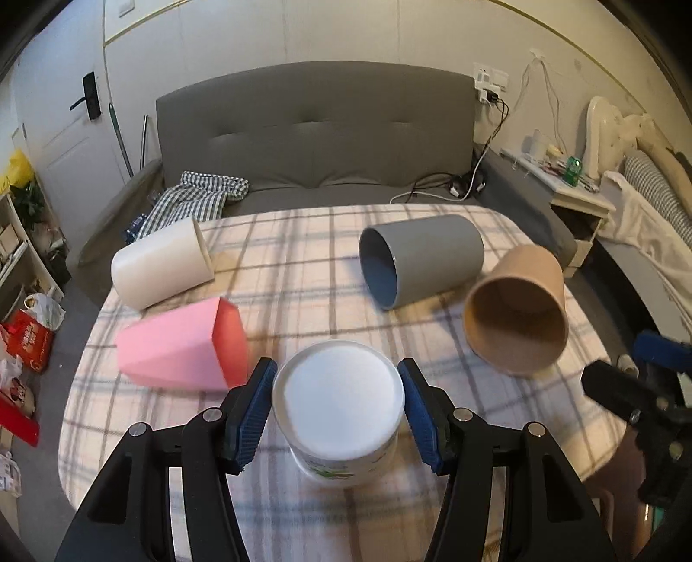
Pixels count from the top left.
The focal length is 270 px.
Camera-wise, the grey cup at pixel (414, 260) or the white paper cup at pixel (337, 395), which is closer? Reply in plain English. Answer: Looks like the white paper cup.
Camera-to-tan cup at pixel (515, 319) range? Use inches. Roughly is fine. Reply in plain English. Answer: The tan cup at pixel (515, 319) sits about 8 inches away.
Is the grey cup at pixel (414, 260)'s width under 5 inches? True or false? Answer: True
Quick check: how far is the white paper cup at pixel (337, 395) from the grey cup at pixel (414, 260)? Use inches. Roughly is fine. Reply in plain English. Answer: roughly 5 inches
